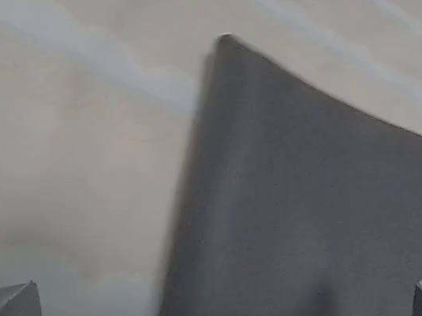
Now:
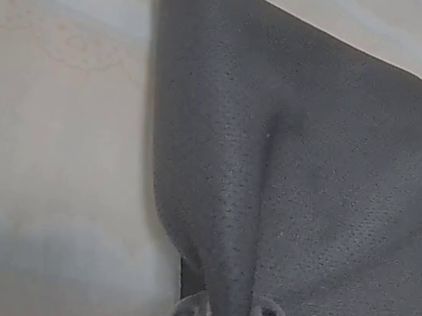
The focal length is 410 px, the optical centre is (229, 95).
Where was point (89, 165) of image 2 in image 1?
[148, 229]
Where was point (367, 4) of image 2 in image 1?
[383, 57]
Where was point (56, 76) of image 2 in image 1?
[120, 150]
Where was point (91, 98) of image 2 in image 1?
[149, 170]
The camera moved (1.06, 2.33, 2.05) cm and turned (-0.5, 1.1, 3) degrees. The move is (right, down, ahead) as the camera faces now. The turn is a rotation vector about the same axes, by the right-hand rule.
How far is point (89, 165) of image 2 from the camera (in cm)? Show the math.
Match in image 1: (148, 229)
Lens distortion: too large to triangulate
Depth by eye ≈ 10.0 cm
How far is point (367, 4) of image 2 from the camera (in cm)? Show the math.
Match in image 1: (383, 57)
Lens distortion: too large to triangulate
Depth by eye ≈ 24.1 cm
